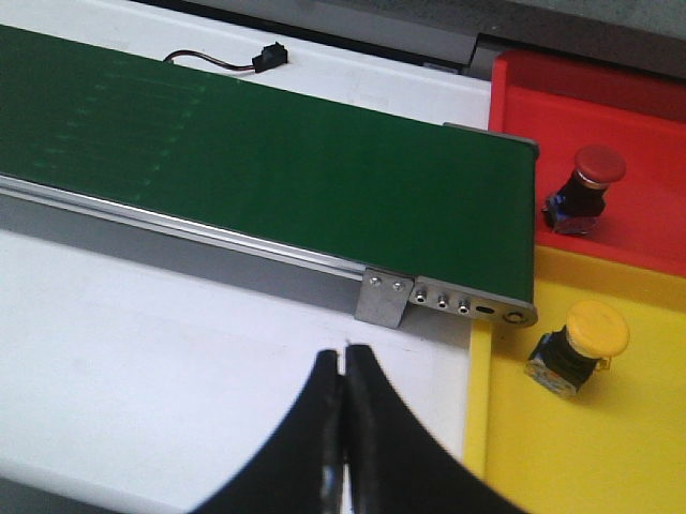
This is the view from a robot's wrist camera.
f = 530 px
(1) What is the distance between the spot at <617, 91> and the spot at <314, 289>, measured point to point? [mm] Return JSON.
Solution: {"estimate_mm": 387}
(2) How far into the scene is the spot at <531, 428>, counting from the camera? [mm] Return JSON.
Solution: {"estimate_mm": 357}
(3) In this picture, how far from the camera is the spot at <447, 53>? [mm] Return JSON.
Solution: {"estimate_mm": 576}
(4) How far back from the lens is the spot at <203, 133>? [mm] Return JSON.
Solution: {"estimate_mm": 396}
